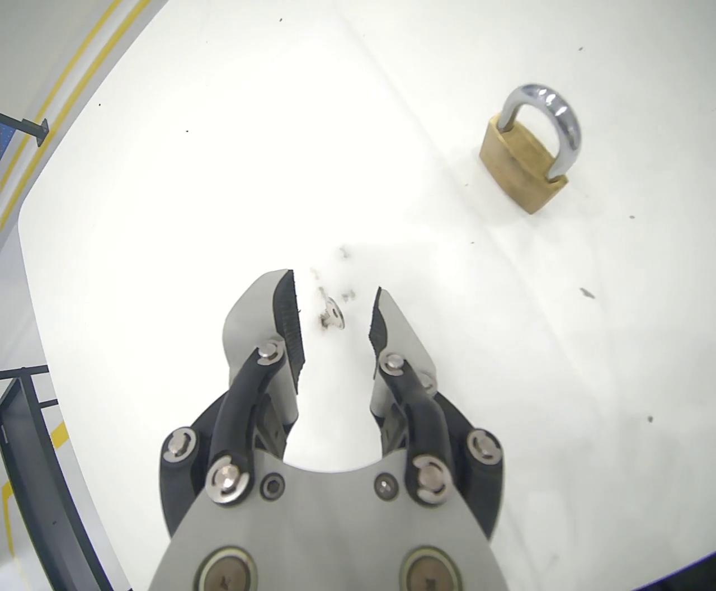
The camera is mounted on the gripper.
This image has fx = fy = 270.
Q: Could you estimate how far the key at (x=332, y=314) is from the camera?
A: Around 17.6 cm.
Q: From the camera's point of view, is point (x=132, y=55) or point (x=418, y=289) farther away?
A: Point (x=132, y=55).
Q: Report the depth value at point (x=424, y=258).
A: Around 15.8 cm.
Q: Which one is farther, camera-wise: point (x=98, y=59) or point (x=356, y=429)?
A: Point (x=98, y=59).
